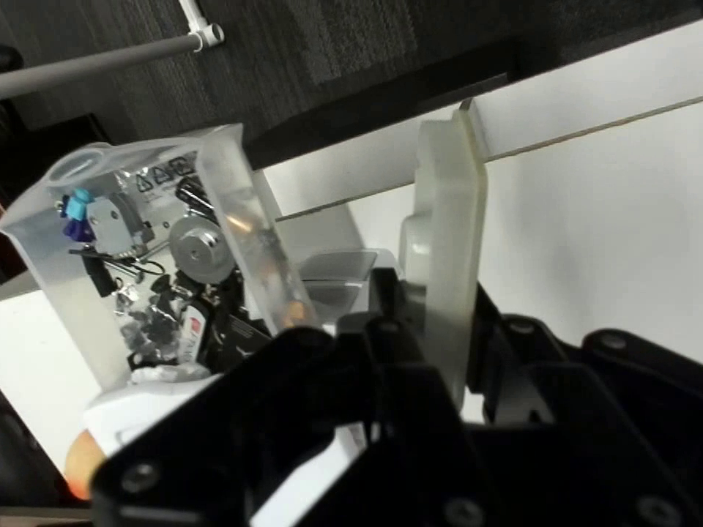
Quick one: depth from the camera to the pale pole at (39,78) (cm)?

79.7 centimeters

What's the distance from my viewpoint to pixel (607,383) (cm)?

11.7 centimeters

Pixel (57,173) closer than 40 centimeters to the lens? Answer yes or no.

yes

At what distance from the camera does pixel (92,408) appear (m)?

0.334 meters

